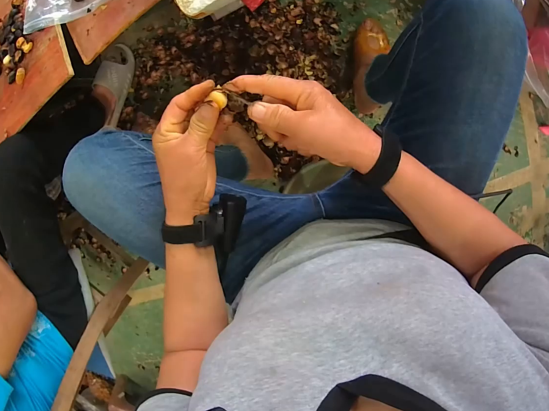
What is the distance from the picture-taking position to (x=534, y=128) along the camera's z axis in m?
0.641

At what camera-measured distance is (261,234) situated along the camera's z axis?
16.21 inches

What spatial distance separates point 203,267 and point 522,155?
928 mm

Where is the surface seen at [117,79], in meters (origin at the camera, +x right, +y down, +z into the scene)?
(-0.418, -0.336, 0.673)

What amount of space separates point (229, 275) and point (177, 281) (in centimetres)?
10.7

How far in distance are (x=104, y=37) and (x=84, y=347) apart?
2.023 feet

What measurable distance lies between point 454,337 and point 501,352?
39 millimetres

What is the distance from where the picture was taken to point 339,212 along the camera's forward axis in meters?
0.389

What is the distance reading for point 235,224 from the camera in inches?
14.46

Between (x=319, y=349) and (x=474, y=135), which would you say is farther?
(x=474, y=135)

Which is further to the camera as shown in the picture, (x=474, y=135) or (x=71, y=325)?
(x=71, y=325)

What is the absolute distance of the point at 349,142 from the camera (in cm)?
25.3

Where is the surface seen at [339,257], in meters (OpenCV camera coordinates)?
(0.065, 0.053, 0.297)

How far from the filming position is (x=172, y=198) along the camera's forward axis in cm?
29.6

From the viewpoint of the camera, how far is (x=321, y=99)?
25.1 cm

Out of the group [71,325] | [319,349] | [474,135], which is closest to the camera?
[319,349]

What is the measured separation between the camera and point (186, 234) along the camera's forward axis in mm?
314

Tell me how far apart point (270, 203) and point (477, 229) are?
0.272 metres

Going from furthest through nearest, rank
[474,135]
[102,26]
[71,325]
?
1. [71,325]
2. [102,26]
3. [474,135]

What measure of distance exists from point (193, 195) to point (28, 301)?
1.499 ft

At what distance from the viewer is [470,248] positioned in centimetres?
26.8

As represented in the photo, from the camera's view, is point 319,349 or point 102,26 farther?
point 102,26

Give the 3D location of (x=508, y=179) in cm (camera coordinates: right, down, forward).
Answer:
(70.4, -8.2, 70.6)
